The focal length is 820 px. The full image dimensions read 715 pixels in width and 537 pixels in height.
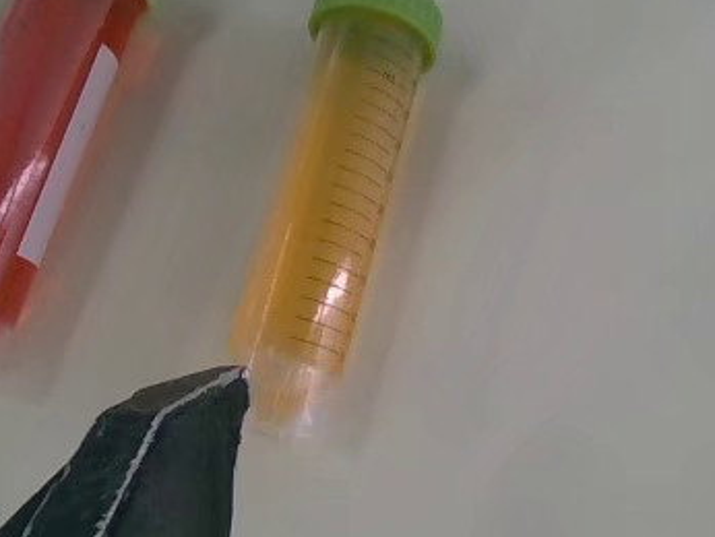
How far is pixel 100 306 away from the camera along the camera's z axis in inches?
8.26

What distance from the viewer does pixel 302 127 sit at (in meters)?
0.211

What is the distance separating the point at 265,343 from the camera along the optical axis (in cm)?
19.7

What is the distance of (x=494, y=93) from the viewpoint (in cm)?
23.7

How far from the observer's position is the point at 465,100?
0.236m

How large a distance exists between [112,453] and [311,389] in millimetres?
129

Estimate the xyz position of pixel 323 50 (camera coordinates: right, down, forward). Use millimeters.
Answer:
(-8, -56, 214)

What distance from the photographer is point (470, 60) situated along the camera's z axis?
0.239m

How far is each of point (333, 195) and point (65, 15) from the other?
7.7cm

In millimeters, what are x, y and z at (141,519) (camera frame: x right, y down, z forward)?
(-18, 21, 69)

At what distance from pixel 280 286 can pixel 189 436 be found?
0.117 m

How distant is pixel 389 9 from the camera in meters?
0.207

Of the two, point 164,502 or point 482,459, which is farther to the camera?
point 482,459

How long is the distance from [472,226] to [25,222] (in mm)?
111

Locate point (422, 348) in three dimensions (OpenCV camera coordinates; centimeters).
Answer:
(1.7, 2.1, 21.3)

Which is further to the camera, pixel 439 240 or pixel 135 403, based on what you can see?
pixel 439 240

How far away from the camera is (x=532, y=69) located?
0.240 meters

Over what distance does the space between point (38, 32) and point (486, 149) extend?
117mm

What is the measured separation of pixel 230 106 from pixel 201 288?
5.2 cm

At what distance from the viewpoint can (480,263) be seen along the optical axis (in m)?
0.221

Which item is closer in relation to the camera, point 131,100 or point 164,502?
point 164,502
